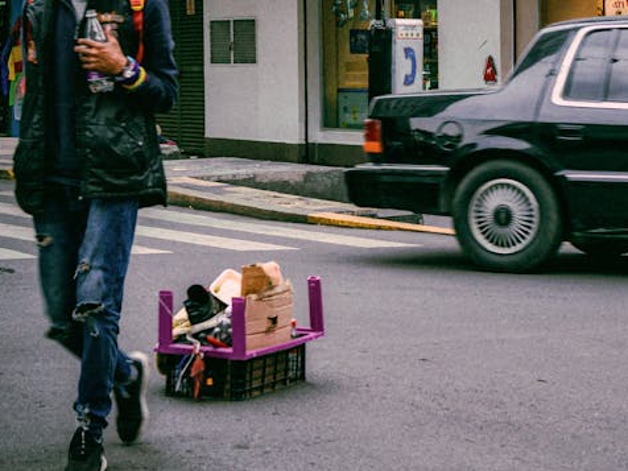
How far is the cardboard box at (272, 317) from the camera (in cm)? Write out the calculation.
Edges: (287, 283), (248, 350)
Actual size ≈ 31.9 cm
Apparent size = √((287 − 248)² + (350 − 283)²) = 78 px
Focal length ≈ 1580 px
Distance from the camera = focal length × actual size / apparent size = 1580 × 31.9 / 78 = 646.2 cm
